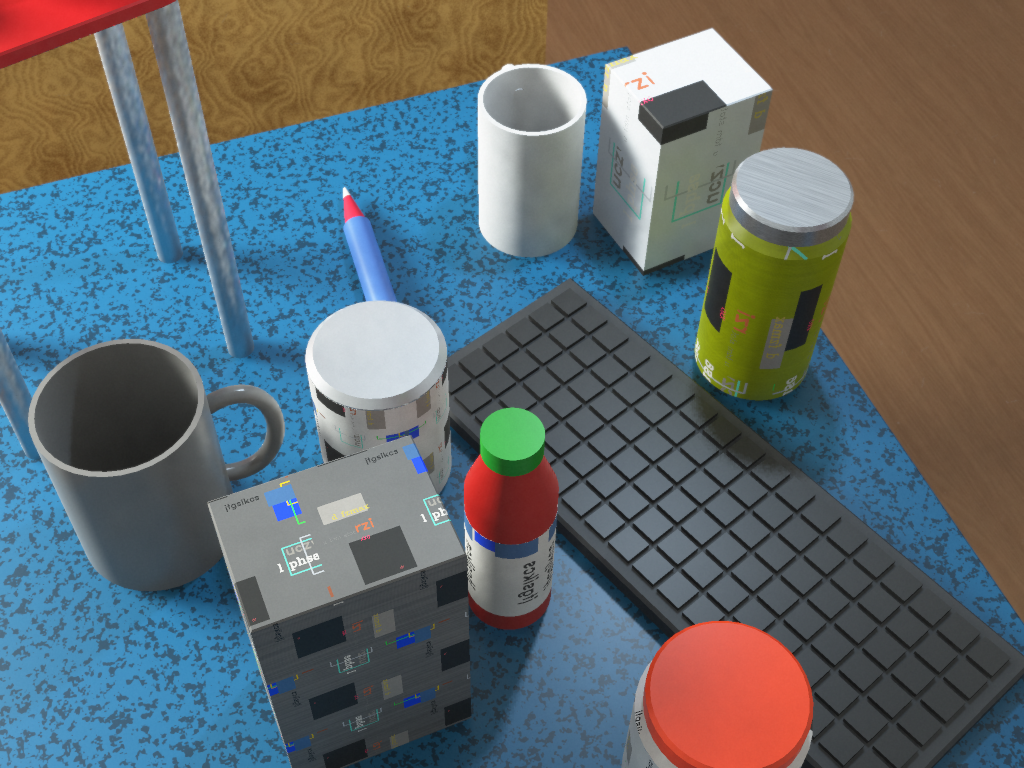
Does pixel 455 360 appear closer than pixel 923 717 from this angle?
No

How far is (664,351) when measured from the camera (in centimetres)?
83.2

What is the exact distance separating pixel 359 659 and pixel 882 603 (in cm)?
29.2

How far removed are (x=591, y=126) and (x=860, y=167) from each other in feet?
4.302

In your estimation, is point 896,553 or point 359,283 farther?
point 359,283

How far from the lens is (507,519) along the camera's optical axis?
627mm

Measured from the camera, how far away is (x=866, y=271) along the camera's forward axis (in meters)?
2.015

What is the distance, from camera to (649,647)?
70.6 centimetres

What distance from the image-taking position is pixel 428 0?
1147 millimetres

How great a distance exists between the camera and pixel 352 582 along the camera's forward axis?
541 millimetres

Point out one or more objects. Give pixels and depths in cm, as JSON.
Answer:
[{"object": "jar", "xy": [772, 272], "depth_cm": 71.4}, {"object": "keyboard", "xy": [733, 533], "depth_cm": 73.2}]

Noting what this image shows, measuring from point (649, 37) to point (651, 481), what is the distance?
175.1 cm

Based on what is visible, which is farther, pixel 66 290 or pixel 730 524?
pixel 66 290

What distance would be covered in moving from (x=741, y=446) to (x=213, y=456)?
300 millimetres

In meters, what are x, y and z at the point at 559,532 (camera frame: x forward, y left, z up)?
(0.749, -0.027, -0.084)

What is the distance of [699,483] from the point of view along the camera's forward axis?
0.751m

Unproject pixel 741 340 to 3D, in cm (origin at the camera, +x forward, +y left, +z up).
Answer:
(76.4, -13.3, 2.5)

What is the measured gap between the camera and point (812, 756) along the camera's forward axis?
0.655 meters
